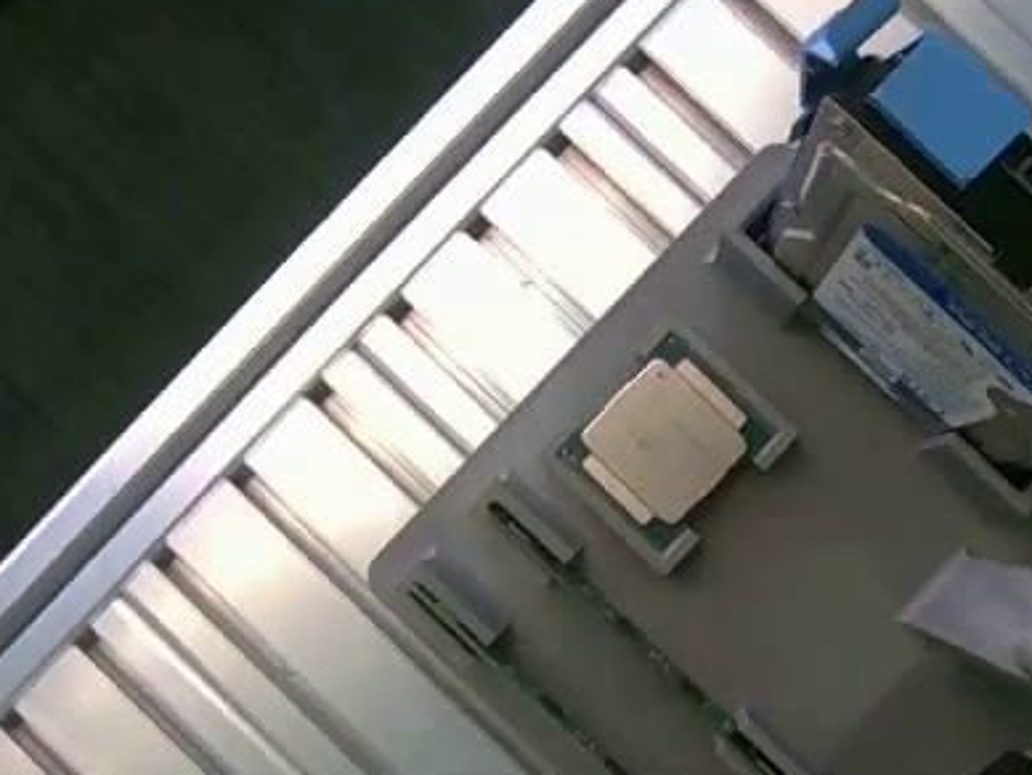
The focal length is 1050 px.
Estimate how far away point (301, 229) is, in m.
1.220
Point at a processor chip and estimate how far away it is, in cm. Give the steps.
Location: (667, 441)
Opposite edges: (616, 394), (712, 489)
Size in the image = sqrt((712 - 616)^2 + (489 - 394)^2) = 135 px
Actual size ≈ 4.4 cm
Depth = focal length * actual size / size in the image = 1050 * 4.4 / 135 = 34.2 cm
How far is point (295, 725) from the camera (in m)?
0.361
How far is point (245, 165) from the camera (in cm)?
122.6
